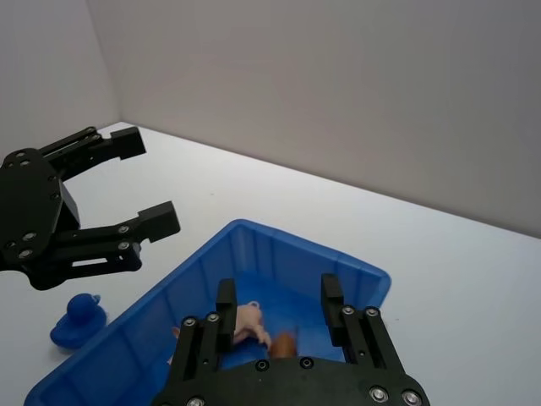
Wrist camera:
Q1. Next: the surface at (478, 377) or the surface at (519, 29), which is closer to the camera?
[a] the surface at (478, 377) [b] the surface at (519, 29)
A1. a

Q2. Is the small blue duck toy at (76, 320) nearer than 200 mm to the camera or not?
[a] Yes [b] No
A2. b

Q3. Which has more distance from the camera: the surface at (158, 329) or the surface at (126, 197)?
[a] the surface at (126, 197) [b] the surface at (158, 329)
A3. a

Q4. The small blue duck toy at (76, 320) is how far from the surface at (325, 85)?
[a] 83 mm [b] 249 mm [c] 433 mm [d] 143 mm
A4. c

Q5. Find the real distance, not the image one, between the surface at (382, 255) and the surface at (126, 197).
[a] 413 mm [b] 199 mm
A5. a

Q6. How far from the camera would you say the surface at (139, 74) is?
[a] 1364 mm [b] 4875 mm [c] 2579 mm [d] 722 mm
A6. d

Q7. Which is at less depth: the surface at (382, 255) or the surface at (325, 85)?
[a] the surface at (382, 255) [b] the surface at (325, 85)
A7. a

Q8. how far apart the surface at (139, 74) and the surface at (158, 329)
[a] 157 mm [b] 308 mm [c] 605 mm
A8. c

